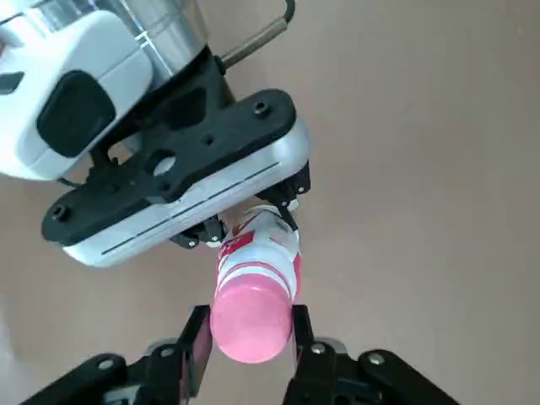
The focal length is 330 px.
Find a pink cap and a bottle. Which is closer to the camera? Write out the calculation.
Pink cap: pixel (251, 314), depth ≈ 13.9 cm
Bottle: pixel (259, 259), depth ≈ 16.3 cm
Compare the depths: 13.9 < 16.3
Closer: pink cap
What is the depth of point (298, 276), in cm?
19.3
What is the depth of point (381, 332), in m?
0.354
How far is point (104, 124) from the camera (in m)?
0.128
